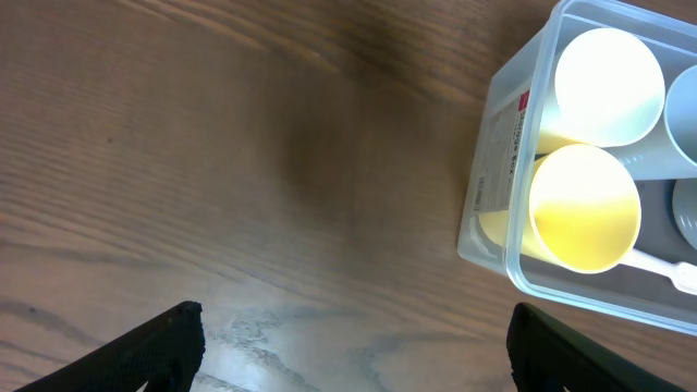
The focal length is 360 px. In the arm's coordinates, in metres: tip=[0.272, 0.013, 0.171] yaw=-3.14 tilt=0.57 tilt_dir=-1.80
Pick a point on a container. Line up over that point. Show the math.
Container: at (627, 293)
Where the gripper would land: (315, 262)
Gap right in the image: about 0.274 m
Gap up in the image: about -0.027 m
Image right, in the arm's axes = (cos(yaw), sin(yaw)) = (cos(-3.14), sin(-3.14)) = (-1.000, -0.002)
Image up, in the arm's axes = (-sin(yaw), cos(yaw)) = (0.002, -1.000)
Move = gap right * image right + gap up * image up = 0.274 * (-1.000, -0.002) + (-0.027) * (0.002, -1.000) = (-0.274, 0.026) m
New position = tip + move = (0.272, 0.013) + (-0.274, 0.026) = (-0.002, 0.039) m
Length of the move = sqrt((-0.274)^2 + 0.026^2) = 0.275 m
Lined up before moving (within 0.02 m)? 0.275 >= 0.02, so no
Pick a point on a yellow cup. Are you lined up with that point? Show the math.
Yellow cup: at (584, 208)
Where the gripper would land: (315, 262)
Gap right in the image: about 0.179 m
Gap up in the image: about 0.042 m
Image right, in the arm's axes = (cos(yaw), sin(yaw)) = (cos(-3.14), sin(-3.14)) = (-1.000, -0.002)
Image up, in the arm's axes = (-sin(yaw), cos(yaw)) = (0.002, -1.000)
Move = gap right * image right + gap up * image up = 0.179 * (-1.000, -0.002) + 0.042 * (0.002, -1.000) = (-0.179, -0.042) m
New position = tip + move = (0.272, 0.013) + (-0.179, -0.042) = (0.093, -0.029) m
Length of the move = sqrt((-0.179)^2 + (-0.042)^2) = 0.184 m
Lined up (within 0.02 m)? 0.184 >= 0.02, so no
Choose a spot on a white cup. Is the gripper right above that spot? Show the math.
White cup: at (606, 94)
Where the gripper would land: (315, 262)
Gap right in the image: about 0.177 m
Gap up in the image: about 0.113 m
Image right, in the arm's axes = (cos(yaw), sin(yaw)) = (cos(-3.14), sin(-3.14)) = (-1.000, -0.002)
Image up, in the arm's axes = (-sin(yaw), cos(yaw)) = (0.002, -1.000)
Move = gap right * image right + gap up * image up = 0.177 * (-1.000, -0.002) + 0.113 * (0.002, -1.000) = (-0.177, -0.113) m
New position = tip + move = (0.272, 0.013) + (-0.177, -0.113) = (0.095, -0.100) m
Length of the move = sqrt((-0.177)^2 + (-0.113)^2) = 0.210 m
Lined up (within 0.02 m)? 0.210 >= 0.02, so no
